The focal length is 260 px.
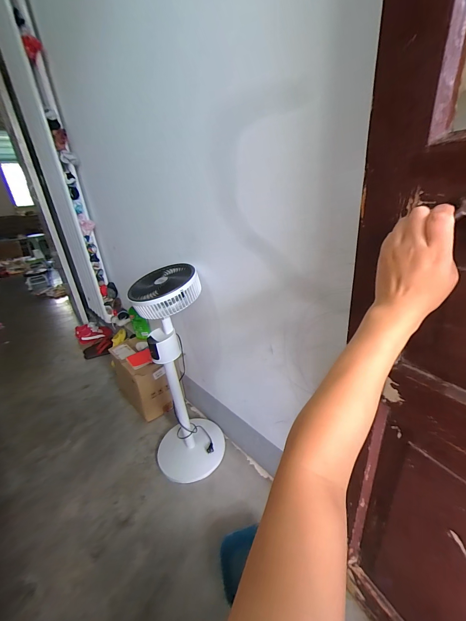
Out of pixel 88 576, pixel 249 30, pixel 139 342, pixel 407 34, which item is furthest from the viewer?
pixel 249 30

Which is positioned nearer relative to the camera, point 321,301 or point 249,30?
point 321,301

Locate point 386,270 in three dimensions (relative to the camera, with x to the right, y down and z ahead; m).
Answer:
(0.185, -0.048, 0.317)

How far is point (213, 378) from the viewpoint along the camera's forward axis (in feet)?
3.770

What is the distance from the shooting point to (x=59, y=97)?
1.480 metres

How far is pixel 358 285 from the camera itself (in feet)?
1.368

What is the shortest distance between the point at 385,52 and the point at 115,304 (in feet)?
6.007

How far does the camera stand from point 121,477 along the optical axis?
1.035 meters

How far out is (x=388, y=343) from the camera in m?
0.297

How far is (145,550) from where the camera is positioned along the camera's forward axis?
0.835 m

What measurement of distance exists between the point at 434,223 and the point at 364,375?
6.81 inches

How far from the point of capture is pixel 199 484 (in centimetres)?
105.8

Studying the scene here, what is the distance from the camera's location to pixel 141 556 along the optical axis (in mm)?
822

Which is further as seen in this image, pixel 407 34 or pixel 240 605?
pixel 407 34

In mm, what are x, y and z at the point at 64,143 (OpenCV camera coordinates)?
(-970, -964, 1515)

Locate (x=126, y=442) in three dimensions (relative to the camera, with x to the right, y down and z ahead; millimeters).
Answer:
(-504, 624, 1244)

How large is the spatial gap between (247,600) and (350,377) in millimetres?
206

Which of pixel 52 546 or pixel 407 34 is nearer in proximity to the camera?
pixel 407 34

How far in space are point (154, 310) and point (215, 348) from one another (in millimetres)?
314

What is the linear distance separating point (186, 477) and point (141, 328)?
802mm

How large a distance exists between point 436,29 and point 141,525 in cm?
128.1

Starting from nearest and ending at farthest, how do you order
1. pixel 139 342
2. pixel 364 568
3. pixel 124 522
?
pixel 364 568 → pixel 124 522 → pixel 139 342

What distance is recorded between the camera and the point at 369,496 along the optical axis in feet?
1.867
